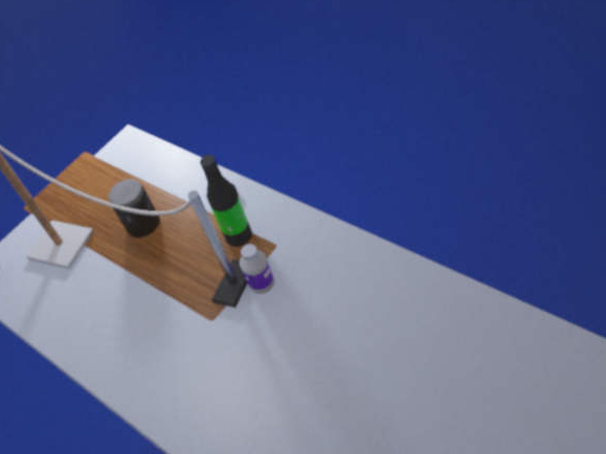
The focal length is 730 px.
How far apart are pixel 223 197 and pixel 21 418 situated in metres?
1.32

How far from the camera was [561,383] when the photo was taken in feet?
3.95

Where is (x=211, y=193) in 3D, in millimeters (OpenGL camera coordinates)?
(-178, 66, -1410)

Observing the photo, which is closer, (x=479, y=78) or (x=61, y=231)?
(x=61, y=231)

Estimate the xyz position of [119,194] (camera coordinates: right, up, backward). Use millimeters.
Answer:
(-389, 70, -1528)

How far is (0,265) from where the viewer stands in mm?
1625

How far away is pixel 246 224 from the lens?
149.9 cm

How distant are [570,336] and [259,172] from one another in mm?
1685

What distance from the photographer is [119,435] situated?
7.128ft

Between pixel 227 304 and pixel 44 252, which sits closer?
pixel 227 304

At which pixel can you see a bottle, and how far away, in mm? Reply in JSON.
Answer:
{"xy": [256, 270], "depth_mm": 1378}

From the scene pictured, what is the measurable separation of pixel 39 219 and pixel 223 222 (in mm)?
414

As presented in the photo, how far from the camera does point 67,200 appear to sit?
5.649ft

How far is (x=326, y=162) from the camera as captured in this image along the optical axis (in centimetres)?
273.2

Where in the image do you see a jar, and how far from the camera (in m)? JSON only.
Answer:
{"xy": [134, 200], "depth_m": 1.512}

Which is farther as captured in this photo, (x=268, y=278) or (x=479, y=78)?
(x=479, y=78)

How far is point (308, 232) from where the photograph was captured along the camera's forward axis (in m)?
1.51

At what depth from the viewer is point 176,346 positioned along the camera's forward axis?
1394 mm

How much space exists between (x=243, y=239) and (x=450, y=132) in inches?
55.76
